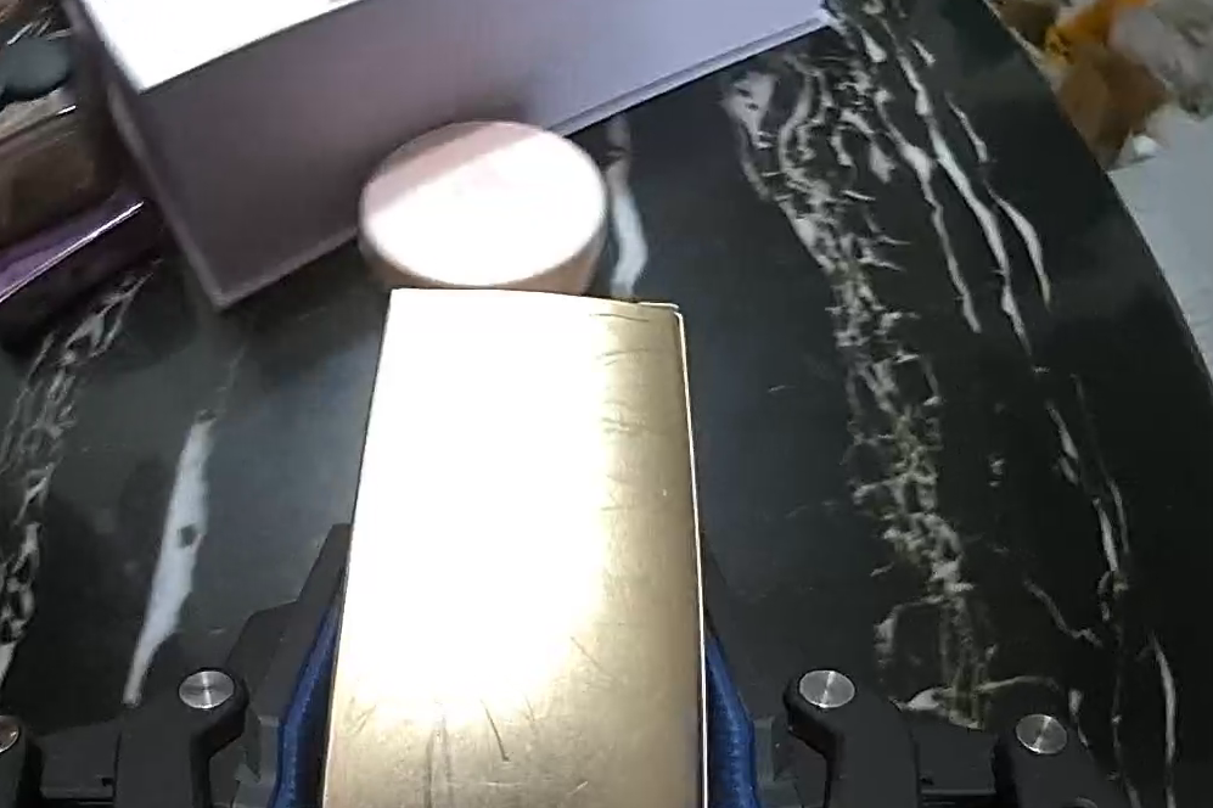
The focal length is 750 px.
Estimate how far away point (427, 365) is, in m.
0.10
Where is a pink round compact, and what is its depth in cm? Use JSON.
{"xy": [482, 205], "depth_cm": 14.8}
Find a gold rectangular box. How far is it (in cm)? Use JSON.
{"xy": [516, 797], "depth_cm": 7.4}
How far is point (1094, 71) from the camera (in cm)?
124.4
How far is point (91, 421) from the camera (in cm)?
14.3
